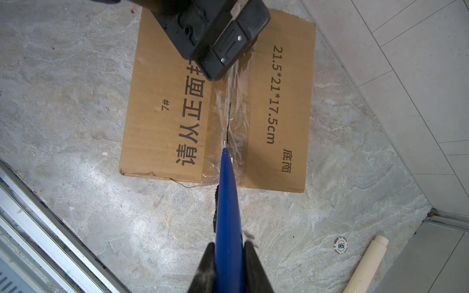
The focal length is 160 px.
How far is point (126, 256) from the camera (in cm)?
32.5
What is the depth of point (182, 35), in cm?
13.2
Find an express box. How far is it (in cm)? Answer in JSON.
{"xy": [157, 132], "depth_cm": 16.6}
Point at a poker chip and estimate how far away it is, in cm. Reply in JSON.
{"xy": [340, 245], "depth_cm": 42.5}
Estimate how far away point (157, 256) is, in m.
0.34
